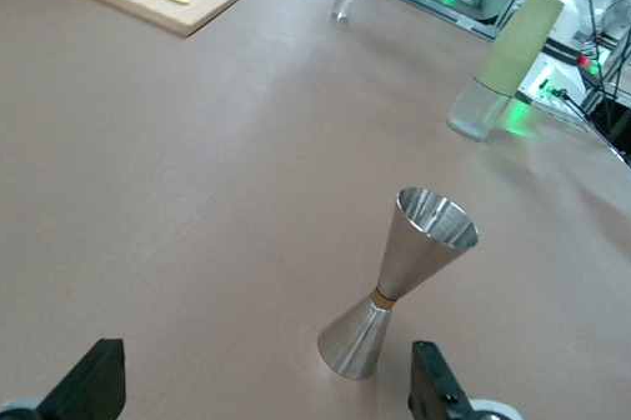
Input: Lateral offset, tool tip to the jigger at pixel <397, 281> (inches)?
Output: 2.5 inches to the right.
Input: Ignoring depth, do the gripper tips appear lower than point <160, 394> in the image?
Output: No.
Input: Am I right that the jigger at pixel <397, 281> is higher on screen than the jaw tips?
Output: Yes.
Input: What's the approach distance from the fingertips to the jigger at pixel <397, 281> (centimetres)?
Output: Roughly 9.9 centimetres.
